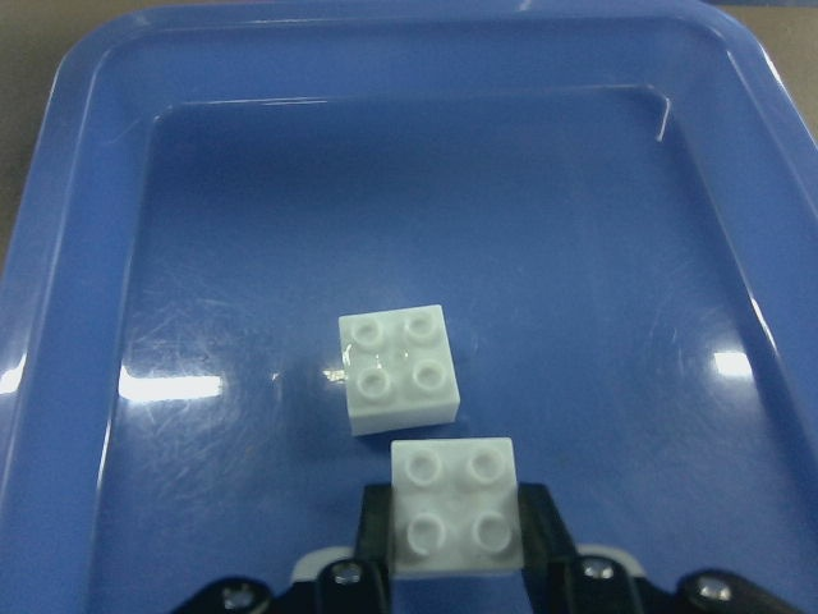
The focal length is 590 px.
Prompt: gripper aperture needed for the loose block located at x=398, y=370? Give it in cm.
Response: 3.1 centimetres.

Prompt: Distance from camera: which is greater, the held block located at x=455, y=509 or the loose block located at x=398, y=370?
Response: The loose block.

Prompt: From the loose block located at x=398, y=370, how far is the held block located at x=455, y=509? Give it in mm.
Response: 43 millimetres.

